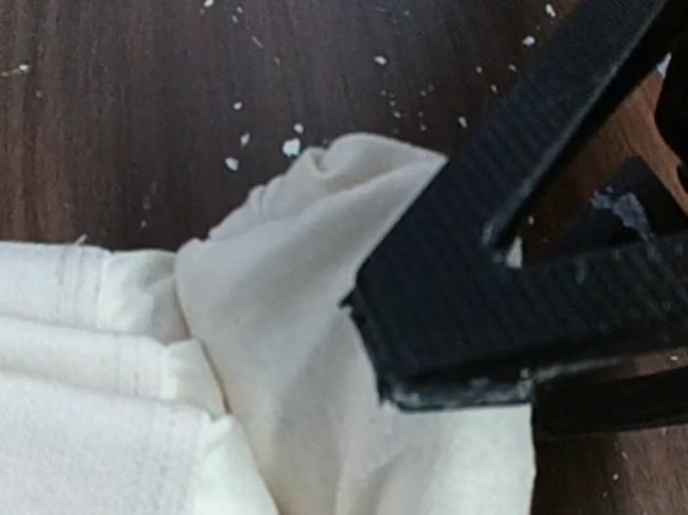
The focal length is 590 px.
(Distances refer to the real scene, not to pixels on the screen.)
(1) How far is point [52, 403] away from point [493, 50]? A rough figure will do.
Solution: 169 mm.
(2) How far is point [212, 217] away from point [53, 133]? A rough figure will do.
Solution: 39 mm.
(3) How far is point [32, 247] away from point [200, 233]? A rough figure will do.
Solution: 34 mm.
(4) depth of point [212, 217]
A rough figure will do.
Solution: 121 mm.
(5) Let me know the depth of point [52, 403]. A rough figure will do.
Solution: 71 mm.
(6) What's the distance to point [177, 507] from the camera position? A rough figure will do.
Solution: 72 mm.
